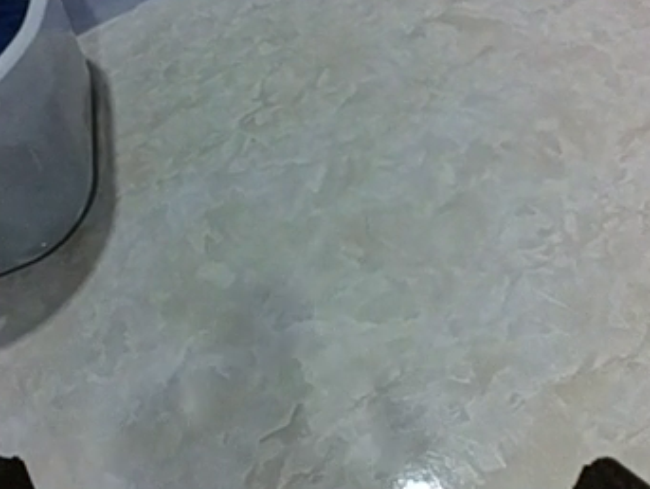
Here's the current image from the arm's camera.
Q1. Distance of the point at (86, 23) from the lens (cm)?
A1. 59.3 cm

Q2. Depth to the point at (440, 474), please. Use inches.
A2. 11.4 in

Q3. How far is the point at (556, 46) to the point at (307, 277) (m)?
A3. 0.254 m

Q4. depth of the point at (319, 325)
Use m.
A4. 0.349 m

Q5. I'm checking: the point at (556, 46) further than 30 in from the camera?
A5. no

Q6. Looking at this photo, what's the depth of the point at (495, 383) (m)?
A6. 0.311 m

